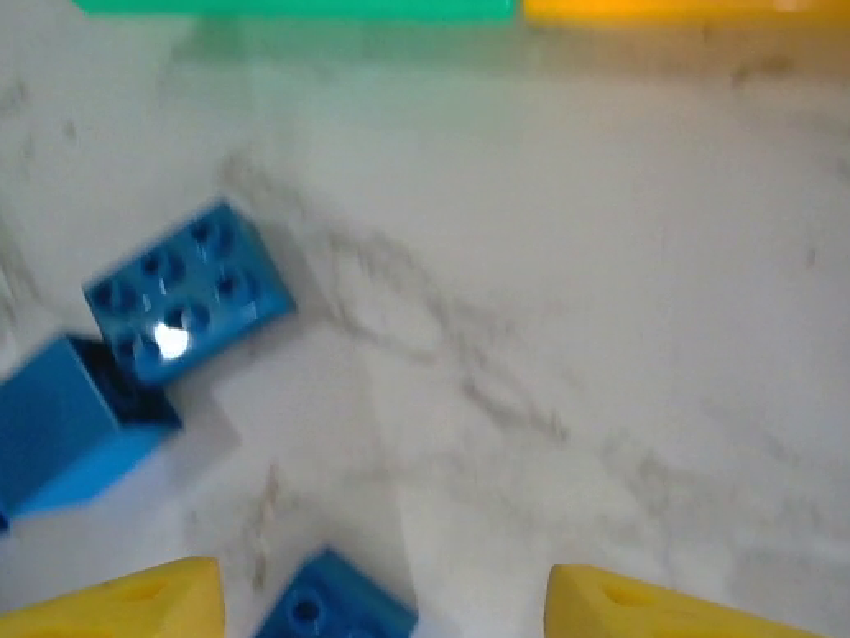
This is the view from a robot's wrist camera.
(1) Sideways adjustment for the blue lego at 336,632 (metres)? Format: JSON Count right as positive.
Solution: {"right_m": -0.012}
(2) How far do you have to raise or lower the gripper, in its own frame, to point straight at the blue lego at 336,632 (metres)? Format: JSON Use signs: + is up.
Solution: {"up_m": -0.052}
